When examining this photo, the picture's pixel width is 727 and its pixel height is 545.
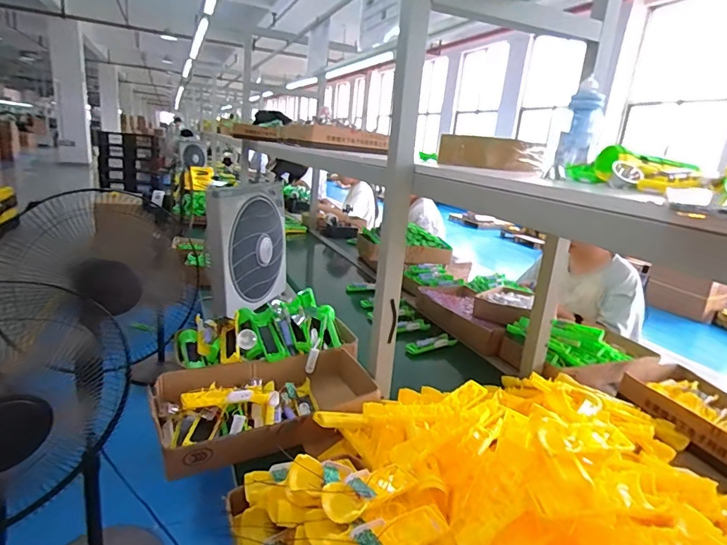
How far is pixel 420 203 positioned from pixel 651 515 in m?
1.936

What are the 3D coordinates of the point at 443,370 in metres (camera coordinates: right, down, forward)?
(0.235, 0.286, 1.306)

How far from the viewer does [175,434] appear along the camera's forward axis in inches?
31.58

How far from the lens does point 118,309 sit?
3.329 feet

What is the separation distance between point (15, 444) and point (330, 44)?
1.874m

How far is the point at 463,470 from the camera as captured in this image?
66.7cm

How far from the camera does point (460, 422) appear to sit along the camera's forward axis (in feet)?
2.354

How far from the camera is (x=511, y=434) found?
0.689 m

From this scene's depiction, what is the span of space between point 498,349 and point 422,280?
0.555 m

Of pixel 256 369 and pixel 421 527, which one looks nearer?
pixel 421 527

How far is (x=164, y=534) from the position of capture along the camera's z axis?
1393 millimetres

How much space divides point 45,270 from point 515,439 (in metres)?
1.071

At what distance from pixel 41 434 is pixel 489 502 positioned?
0.663 m

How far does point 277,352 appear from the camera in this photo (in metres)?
1.020

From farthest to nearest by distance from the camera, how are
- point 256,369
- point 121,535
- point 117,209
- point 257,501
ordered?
point 117,209 > point 121,535 > point 256,369 > point 257,501

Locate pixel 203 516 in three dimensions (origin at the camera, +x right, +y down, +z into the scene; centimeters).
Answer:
(-51.7, 79.2, 144.4)

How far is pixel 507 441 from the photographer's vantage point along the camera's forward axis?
651 mm

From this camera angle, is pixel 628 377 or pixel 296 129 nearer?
pixel 628 377

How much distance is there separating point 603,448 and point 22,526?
57.34 inches

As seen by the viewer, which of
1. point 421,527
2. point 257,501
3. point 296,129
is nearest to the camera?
point 421,527

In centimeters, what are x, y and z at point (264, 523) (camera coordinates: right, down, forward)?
(-13.3, 33.7, 59.8)

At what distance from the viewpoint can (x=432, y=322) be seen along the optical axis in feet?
4.701

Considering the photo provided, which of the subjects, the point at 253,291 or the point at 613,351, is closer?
the point at 613,351
